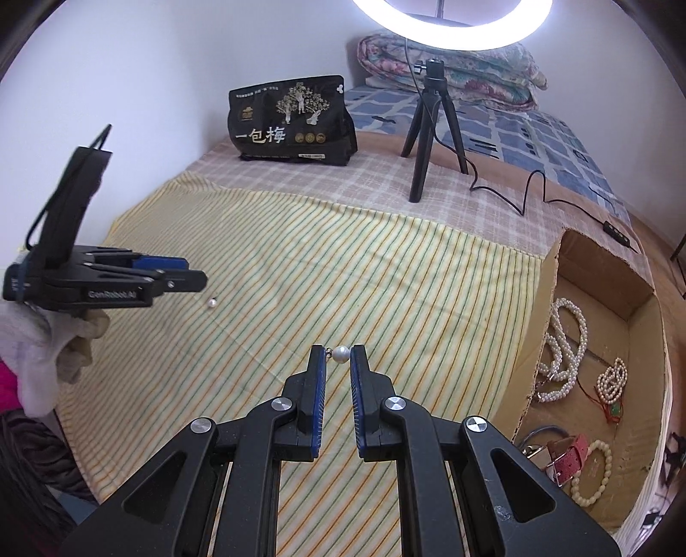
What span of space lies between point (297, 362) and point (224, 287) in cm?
12.1

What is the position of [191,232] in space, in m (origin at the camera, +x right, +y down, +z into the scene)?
(-0.206, -0.073, 0.325)

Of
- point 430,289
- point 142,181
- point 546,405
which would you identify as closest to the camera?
point 546,405

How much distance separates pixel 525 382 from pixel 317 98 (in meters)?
0.434

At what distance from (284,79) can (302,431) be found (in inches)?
33.52

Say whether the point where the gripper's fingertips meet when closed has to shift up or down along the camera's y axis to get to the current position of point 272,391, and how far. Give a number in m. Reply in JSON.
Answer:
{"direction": "down", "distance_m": 0.048}

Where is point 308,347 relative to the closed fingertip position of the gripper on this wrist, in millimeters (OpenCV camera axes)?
(-26, 15, 85)

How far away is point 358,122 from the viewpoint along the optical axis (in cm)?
55.1

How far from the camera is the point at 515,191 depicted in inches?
12.99

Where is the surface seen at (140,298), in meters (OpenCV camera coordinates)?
(-0.128, 0.009, 0.136)

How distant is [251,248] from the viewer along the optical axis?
29.4cm

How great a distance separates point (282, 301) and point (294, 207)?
0.476 ft

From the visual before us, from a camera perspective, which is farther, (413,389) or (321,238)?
(321,238)

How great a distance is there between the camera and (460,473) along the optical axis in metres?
0.057

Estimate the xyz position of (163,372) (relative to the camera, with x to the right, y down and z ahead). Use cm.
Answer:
(-17.1, 8.6, 20.8)

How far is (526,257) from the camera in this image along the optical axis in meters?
0.247

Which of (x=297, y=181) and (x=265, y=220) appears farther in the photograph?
(x=297, y=181)

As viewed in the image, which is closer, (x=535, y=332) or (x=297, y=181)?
(x=535, y=332)

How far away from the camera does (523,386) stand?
0.425ft

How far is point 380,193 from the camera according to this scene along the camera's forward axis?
338 millimetres

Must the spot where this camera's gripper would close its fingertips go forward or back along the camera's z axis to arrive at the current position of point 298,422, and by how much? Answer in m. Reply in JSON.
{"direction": "back", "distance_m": 0.057}

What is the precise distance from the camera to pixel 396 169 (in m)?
0.376

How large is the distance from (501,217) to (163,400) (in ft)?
1.457

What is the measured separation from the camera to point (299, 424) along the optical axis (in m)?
0.071

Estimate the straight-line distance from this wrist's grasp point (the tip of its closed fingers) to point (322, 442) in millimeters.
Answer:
87

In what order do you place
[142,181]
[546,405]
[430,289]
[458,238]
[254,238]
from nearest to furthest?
1. [546,405]
2. [430,289]
3. [458,238]
4. [254,238]
5. [142,181]

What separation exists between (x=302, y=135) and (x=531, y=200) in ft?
1.247
